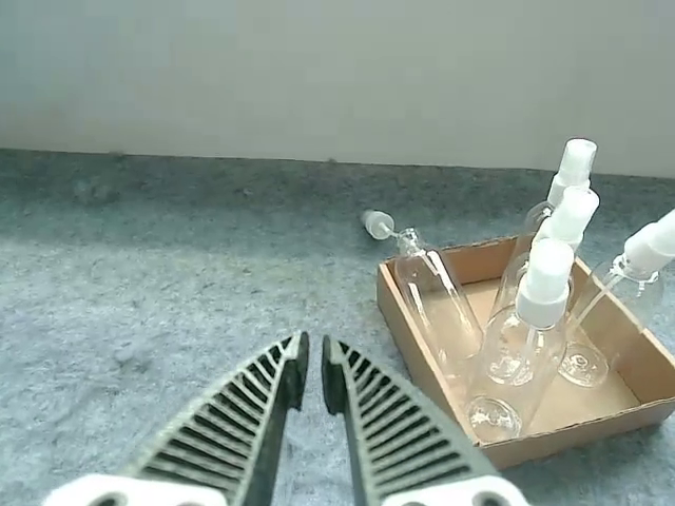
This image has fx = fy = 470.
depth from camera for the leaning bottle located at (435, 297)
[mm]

Maybe 333 millimetres.

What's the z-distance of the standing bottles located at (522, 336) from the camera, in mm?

244 millimetres.

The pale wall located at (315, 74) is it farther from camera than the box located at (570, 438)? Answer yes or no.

Yes

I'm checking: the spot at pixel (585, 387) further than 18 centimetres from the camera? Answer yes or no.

Yes

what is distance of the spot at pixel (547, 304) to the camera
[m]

Looks like 0.221 metres.

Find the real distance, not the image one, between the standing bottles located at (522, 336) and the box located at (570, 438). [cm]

Estimated: 8.6 centimetres.

